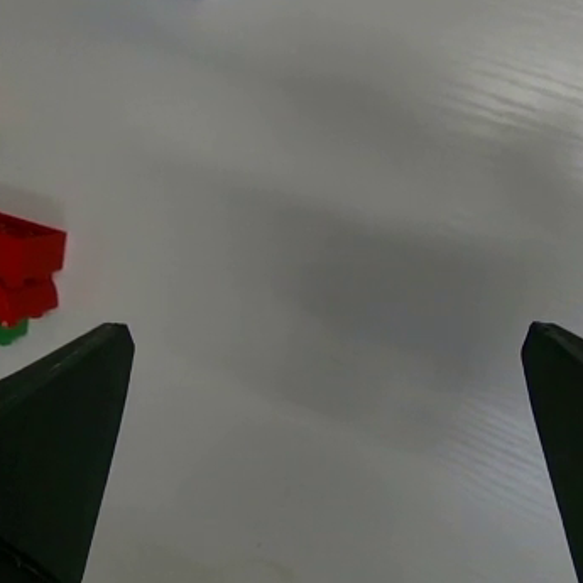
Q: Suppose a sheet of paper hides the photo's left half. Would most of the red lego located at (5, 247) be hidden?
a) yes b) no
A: a
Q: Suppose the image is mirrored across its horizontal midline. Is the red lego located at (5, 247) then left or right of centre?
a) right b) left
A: b
